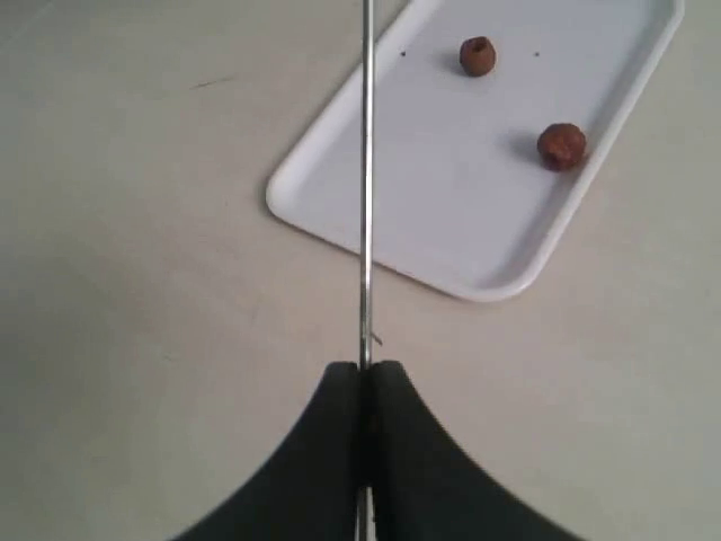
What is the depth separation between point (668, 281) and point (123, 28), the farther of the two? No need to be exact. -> 34 centimetres
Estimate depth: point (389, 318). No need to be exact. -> 32 centimetres
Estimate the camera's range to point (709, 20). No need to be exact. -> 36 centimetres
